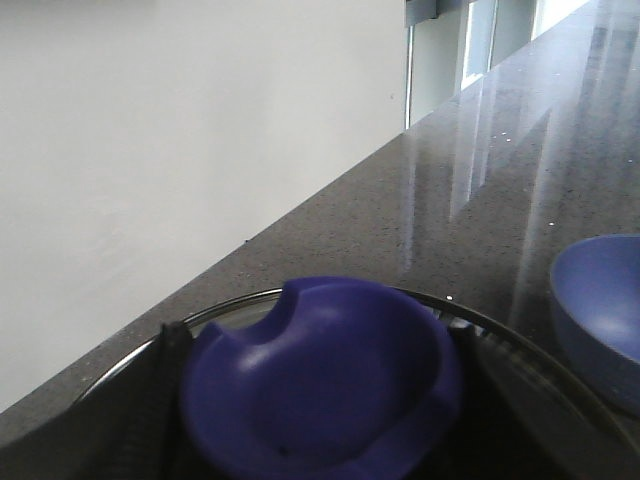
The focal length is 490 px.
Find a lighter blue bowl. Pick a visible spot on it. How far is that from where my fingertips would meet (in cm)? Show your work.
Where the fingertips would meet: at (318, 360), depth ~ 11.6 cm
Lighter blue bowl: at (596, 272), depth ~ 36.4 cm
Forward = object depth - fingertip depth = 36.4 - 11.6 = 24.8 cm
Right of the fingertips ~ 20.2 cm
Down from the fingertips ~ 0.5 cm
Straight-line distance = sqrt(forward**2 + right**2 + down**2) = sqrt(24.8**2 + 20.2**2 + 0.5**2) = 32.0 cm
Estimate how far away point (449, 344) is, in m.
0.10
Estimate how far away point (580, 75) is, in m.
0.96
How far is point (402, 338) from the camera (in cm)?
10.6
